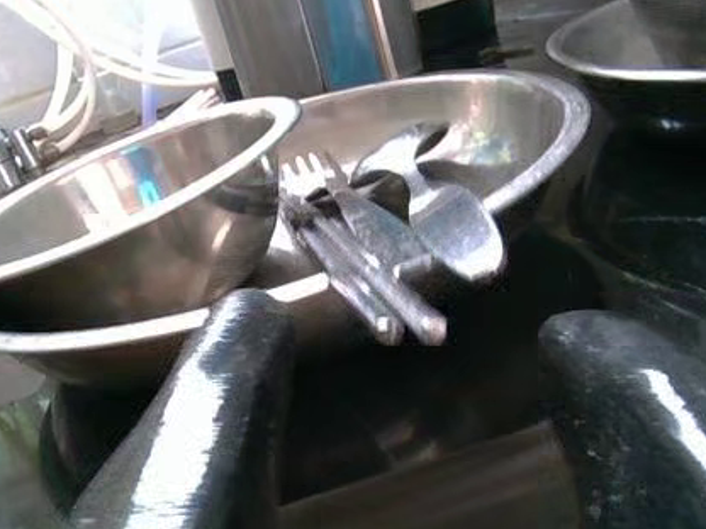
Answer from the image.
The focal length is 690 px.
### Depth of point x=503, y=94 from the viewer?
0.232m

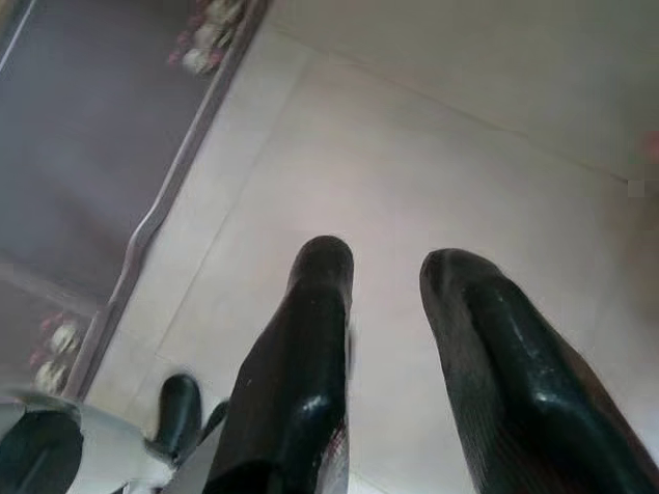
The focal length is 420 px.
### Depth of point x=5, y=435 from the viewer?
0.282m

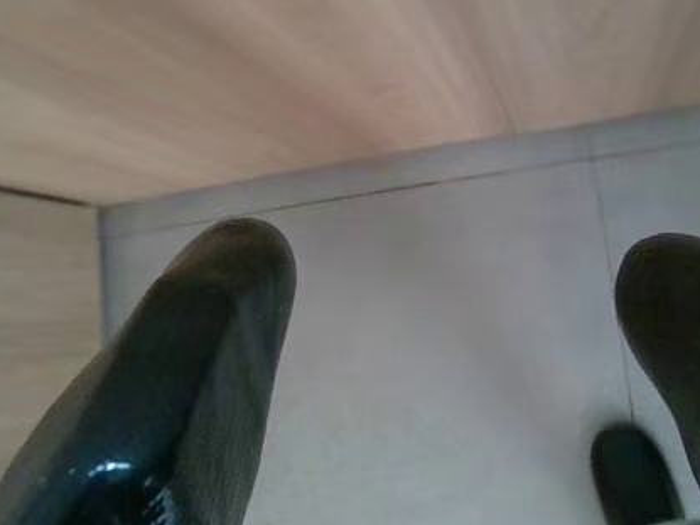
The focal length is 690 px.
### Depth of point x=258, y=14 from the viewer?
0.359m

